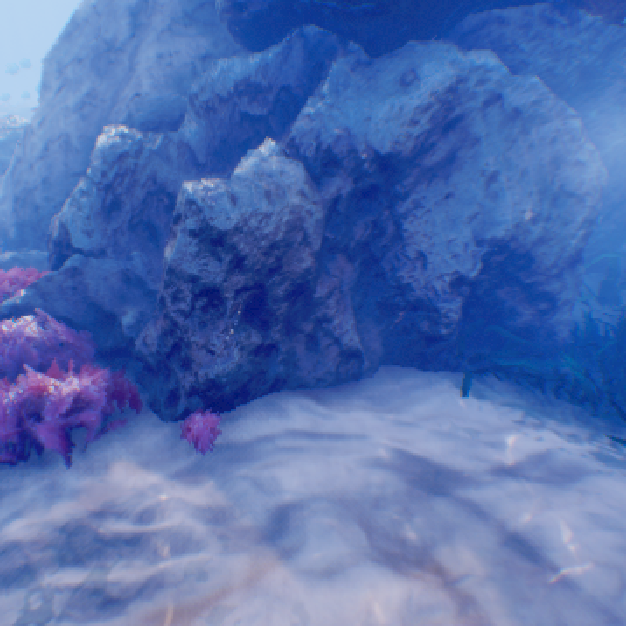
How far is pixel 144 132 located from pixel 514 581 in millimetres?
6895

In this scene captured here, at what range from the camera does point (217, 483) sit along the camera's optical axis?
4649 millimetres

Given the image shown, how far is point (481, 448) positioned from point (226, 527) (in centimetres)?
266

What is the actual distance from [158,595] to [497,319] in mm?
5827

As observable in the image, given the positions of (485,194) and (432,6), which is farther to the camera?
(485,194)

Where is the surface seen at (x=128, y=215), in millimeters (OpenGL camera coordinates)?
(-2370, 1238, -6786)

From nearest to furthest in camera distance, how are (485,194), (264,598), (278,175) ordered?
(264,598) → (278,175) → (485,194)

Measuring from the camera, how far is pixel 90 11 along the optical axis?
29.6ft

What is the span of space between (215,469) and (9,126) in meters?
10.9

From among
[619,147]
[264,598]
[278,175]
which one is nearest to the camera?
[264,598]

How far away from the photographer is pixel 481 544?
4.28m

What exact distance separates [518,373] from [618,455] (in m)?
1.60

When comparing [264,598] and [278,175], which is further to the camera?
[278,175]

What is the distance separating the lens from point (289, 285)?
6.16 m

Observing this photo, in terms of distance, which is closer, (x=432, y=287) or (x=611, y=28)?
(x=432, y=287)

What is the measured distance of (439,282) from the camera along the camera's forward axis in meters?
7.03

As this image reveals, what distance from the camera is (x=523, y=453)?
5.66m

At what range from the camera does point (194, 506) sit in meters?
4.36

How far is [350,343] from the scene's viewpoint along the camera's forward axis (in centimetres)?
677

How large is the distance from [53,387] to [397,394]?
12.3 ft

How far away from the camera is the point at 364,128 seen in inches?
259

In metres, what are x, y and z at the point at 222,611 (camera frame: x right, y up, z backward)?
(-0.59, -1.88, -3.56)

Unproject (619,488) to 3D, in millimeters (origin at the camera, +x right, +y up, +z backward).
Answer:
(2483, -1453, -5247)
